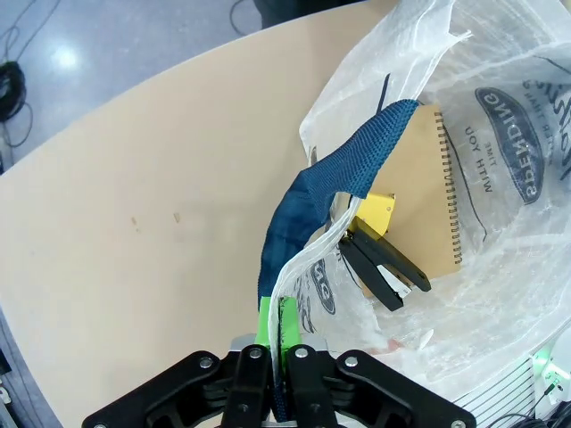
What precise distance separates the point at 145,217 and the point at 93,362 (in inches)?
9.39

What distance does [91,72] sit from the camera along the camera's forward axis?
116.3 centimetres

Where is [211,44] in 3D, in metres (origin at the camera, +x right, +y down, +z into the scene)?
(-0.340, -0.795, 1.185)

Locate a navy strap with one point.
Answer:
(312, 197)

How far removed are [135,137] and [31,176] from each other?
0.196m

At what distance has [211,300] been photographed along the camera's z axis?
389 millimetres

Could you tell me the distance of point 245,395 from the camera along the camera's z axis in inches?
3.18

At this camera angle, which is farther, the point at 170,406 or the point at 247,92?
the point at 247,92

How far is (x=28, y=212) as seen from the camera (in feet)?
1.235

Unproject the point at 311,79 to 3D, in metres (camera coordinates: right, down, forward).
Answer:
(0.026, -0.194, 0.382)

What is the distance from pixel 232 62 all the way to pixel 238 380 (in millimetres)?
399

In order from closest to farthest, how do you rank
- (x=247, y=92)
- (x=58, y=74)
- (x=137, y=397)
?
(x=137, y=397), (x=247, y=92), (x=58, y=74)

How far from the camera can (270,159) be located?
385 mm

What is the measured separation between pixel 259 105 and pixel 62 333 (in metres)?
0.440

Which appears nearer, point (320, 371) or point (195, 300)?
point (320, 371)

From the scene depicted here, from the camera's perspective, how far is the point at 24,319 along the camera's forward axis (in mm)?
380

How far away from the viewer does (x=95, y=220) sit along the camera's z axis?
38.1 cm

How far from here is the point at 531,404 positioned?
0.405 meters

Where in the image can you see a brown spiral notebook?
(428,197)
